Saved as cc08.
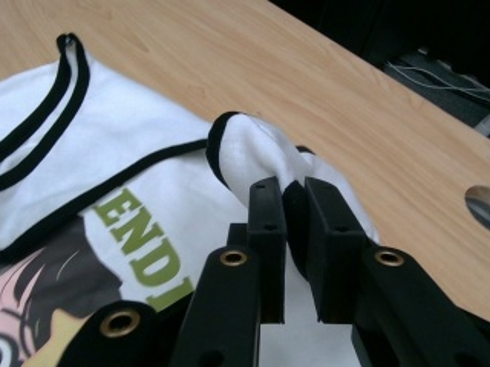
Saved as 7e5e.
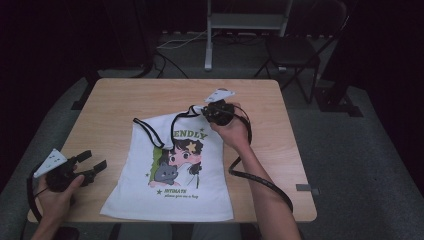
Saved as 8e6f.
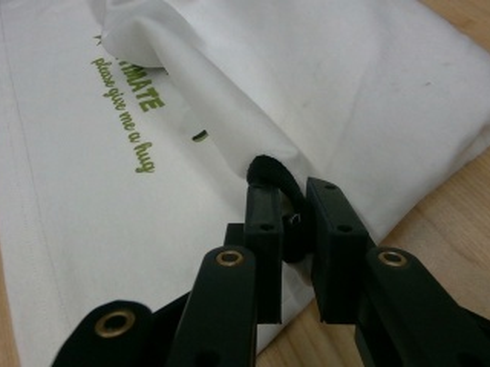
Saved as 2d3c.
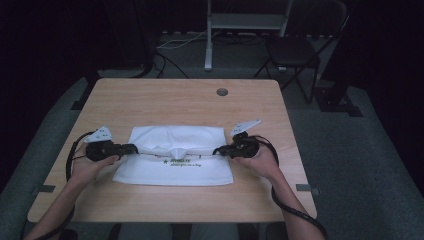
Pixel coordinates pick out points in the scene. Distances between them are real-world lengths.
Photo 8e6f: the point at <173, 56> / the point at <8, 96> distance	11.9 centimetres
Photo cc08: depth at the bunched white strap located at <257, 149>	11.6 centimetres
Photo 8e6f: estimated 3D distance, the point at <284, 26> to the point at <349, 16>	3.4 centimetres
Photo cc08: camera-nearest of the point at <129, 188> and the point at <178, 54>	The point at <129, 188>
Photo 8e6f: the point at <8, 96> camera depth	20.3 centimetres
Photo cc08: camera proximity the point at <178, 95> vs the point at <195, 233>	The point at <195, 233>
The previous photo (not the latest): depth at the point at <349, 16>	16.4 centimetres
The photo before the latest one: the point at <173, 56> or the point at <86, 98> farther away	The point at <86, 98>
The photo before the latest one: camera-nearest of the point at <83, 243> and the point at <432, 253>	The point at <432, 253>
